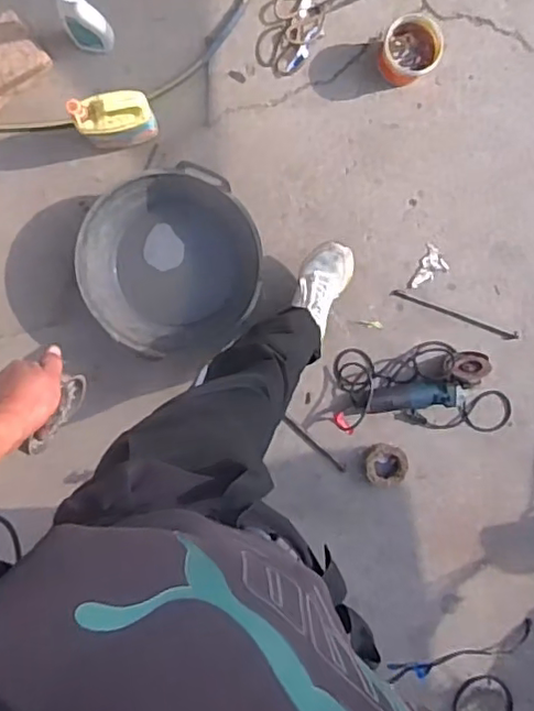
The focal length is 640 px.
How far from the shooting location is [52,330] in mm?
1440

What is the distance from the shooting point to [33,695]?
21.7cm

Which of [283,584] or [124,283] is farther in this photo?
[124,283]

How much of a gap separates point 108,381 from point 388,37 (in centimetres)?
95.6

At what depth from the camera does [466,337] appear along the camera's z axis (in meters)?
1.49

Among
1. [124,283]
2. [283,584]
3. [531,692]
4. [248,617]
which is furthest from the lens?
[531,692]

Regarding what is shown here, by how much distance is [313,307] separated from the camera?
1343mm

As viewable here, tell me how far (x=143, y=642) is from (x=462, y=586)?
148.1 centimetres

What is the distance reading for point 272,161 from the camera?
1431 millimetres

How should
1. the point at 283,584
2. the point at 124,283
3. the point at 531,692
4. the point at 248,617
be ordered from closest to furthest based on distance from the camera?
the point at 248,617
the point at 283,584
the point at 124,283
the point at 531,692

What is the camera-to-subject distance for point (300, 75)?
4.609ft

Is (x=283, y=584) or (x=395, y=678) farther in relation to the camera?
(x=395, y=678)

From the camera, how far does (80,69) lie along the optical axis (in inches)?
55.20

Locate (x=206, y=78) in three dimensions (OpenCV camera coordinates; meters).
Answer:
(-0.132, -0.606, 1.385)

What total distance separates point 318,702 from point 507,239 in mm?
1388

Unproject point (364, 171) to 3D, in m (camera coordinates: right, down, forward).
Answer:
(0.223, -0.420, 1.434)

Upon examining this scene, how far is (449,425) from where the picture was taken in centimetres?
151.1

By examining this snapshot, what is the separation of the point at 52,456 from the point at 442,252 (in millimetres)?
984

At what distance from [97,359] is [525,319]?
997 millimetres

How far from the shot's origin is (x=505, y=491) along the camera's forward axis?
155.1cm

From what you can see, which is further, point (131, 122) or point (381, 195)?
point (381, 195)

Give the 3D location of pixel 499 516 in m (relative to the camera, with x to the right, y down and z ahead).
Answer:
(0.567, 0.393, 1.558)

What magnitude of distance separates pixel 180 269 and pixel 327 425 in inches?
19.27
